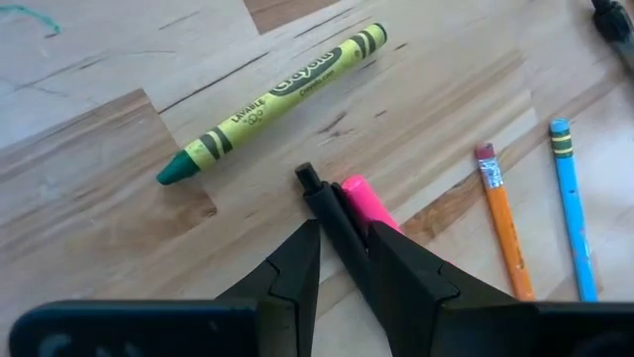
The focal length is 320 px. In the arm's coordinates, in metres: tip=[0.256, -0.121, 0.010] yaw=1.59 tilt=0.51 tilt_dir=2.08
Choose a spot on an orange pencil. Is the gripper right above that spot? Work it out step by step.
Orange pencil: at (485, 154)
Going straight down, the gripper lands at: (338, 232)
Offset right in the image ≈ 0.075 m
Offset up in the image ≈ 0.028 m
Image right, in the arm's axes = (cos(yaw), sin(yaw)) = (cos(1.59), sin(1.59)) = (-0.019, 1.000)
Image up, in the arm's axes = (-sin(yaw), cos(yaw)) = (-1.000, -0.019)
Move = offset right × image right + offset up × image up = 0.075 × (-0.019, 1.000) + 0.028 × (-1.000, -0.019) = (-0.029, 0.074) m
Goal = tip + move = (0.256, -0.121) + (-0.029, 0.074) = (0.227, -0.047) m
Length of the move = √((-0.029)² + 0.074²) = 0.079 m
Lined up (within 0.02 m)? 0.079 ≥ 0.02, so no
